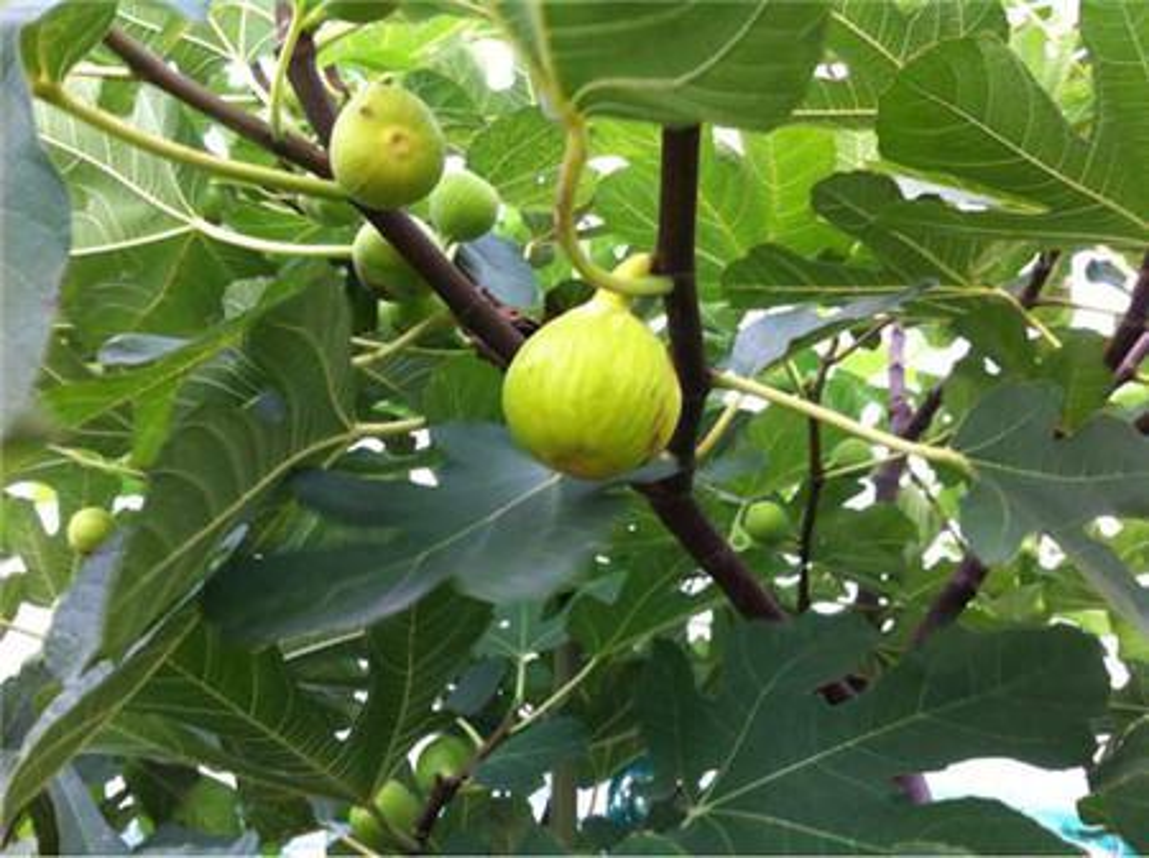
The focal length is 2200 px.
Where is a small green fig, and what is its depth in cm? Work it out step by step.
Pixel: (593, 391)
Edge pixels: (560, 468), (629, 307)
Size in pixels = √((629 − 560)² + (468 − 307)²) = 175 px
True size ≈ 4.5 cm
Distance = focal length × true size / size in pixels = 2200 × 4.5 / 175 = 56.6 cm
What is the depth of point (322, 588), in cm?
63.9
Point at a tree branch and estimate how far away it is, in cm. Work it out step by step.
Pixel: (683, 287)
Edge pixels: (677, 128), (688, 489)
Size in pixels = √((688 − 677)² + (489 − 128)²) = 361 px
True size ≈ 9.4 cm
Distance = focal length × true size / size in pixels = 2200 × 9.4 / 361 = 57.3 cm
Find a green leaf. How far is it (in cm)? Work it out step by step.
Pixel: (422, 542)
Edge pixels: (208, 603), (611, 491)
Size in pixels = √((611 − 208)² + (603 − 491)²) = 418 px
True size ≈ 12.3 cm
Distance = focal length × true size / size in pixels = 2200 × 12.3 / 418 = 64.7 cm
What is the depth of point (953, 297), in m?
0.786
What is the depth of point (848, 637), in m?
0.741
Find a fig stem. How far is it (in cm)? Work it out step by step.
Pixel: (187, 151)
Edge pixels: (34, 90), (345, 197)
Size in pixels = √((345 − 34)² + (197 − 90)²) = 329 px
True size ≈ 9.3 cm
Distance = focal length × true size / size in pixels = 2200 × 9.3 / 329 = 62.2 cm
